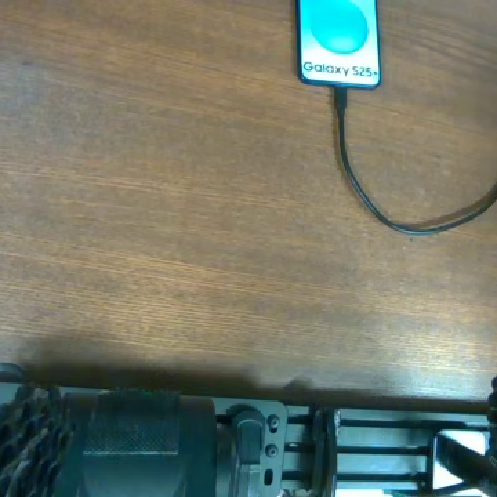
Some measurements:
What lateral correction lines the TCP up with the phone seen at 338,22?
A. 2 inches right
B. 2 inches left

A

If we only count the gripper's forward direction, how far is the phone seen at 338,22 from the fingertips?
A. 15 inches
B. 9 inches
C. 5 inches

A

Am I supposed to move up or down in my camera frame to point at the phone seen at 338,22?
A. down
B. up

B

